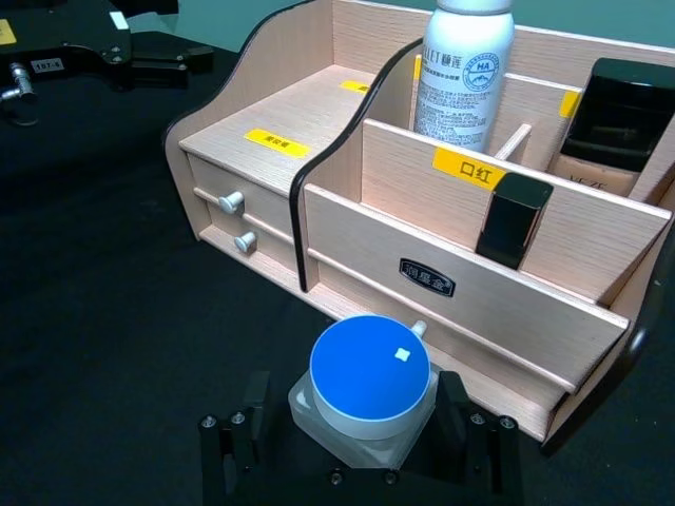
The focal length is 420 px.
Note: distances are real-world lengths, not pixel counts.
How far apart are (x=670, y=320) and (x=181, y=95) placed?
55.2cm

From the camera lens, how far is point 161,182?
1.273 feet

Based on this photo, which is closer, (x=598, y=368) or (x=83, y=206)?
(x=598, y=368)

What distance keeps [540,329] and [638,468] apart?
9.6 centimetres

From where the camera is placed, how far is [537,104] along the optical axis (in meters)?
0.236

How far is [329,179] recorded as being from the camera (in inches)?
9.49

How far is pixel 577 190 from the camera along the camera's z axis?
0.191 metres

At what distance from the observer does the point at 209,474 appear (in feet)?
0.396

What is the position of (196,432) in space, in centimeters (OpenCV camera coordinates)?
(-7.3, 9.5, 21.8)

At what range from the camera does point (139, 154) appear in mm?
428

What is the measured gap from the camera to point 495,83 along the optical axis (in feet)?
0.687

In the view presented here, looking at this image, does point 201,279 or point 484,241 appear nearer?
point 484,241

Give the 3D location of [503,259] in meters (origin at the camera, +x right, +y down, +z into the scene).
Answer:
(0.072, 0.003, 0.178)

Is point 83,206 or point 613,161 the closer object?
point 613,161

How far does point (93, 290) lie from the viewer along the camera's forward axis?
293mm

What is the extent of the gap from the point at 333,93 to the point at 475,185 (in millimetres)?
157

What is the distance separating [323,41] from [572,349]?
30.1cm
